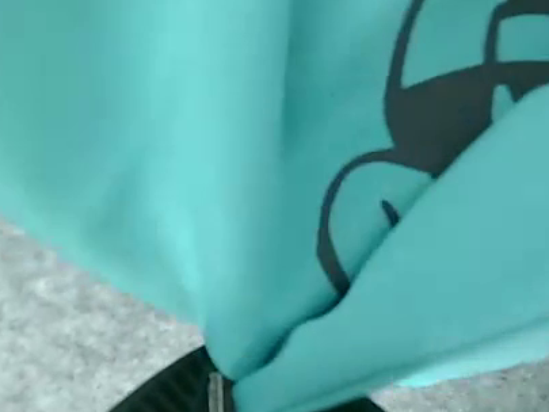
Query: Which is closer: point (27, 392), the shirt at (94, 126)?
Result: It looks like the shirt at (94, 126) is nearer.
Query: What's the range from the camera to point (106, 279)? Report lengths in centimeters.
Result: Looks like 16.3 centimeters.
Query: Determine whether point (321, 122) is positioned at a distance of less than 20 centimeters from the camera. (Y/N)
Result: Y.
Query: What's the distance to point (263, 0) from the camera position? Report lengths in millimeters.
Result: 118 millimeters, roughly.
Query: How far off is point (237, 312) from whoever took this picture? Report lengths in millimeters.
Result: Close to 127 millimeters.
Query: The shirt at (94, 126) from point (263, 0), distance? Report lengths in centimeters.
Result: It comes to 4.4 centimeters.
